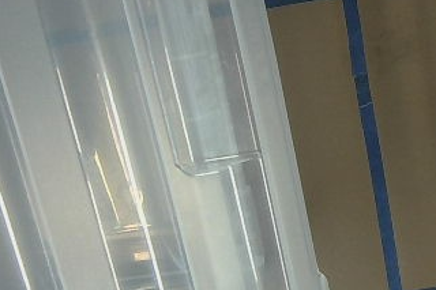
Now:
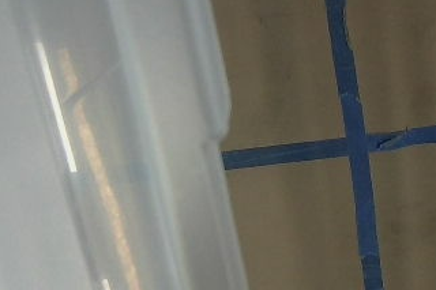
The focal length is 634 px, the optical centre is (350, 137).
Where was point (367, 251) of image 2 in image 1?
[358, 71]
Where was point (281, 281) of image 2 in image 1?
[295, 99]
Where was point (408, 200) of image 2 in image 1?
[386, 29]
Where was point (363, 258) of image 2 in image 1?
[355, 77]
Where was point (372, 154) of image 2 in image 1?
out of view
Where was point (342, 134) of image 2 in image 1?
out of view
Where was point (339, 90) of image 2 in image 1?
out of view
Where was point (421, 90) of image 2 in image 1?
out of view
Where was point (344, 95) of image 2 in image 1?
out of view
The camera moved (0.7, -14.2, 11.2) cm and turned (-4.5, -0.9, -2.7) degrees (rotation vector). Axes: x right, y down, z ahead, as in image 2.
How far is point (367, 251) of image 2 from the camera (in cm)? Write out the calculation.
Same point in image 1: (358, 71)
Lens distortion: small
With the camera's turn undone = (358, 71) rotated by (4.5, 0.9, 2.7) degrees = (372, 21)
Parallax in y = 21 − 251 = -230 px
Pixels from centre = 21 − 137 = -116 px
Depth = (focal length × move down − pixels from centre × move ahead) / parallax = (634 × (-14.2) − (-116) × 11.2) / (-230) = (-9002.8 − (-1299.2)) / (-230) = -7703.6 / (-230) = 33.5 cm
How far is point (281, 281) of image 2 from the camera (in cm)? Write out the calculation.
Same point in image 1: (295, 99)
Lens distortion: small
With the camera's turn undone = (295, 99) rotated by (4.5, 0.9, 2.7) degrees = (308, 46)
Parallax in y = 46 − 281 = -235 px
Pixels from centre = 46 − 137 = -91 px
Depth = (focal length × move down − pixels from centre × move ahead) / parallax = (634 × (-14.2) − (-91) × 11.2) / (-235) = (-9002.8 − (-1019.2)) / (-235) = -7983.6 / (-235) = 34.0 cm
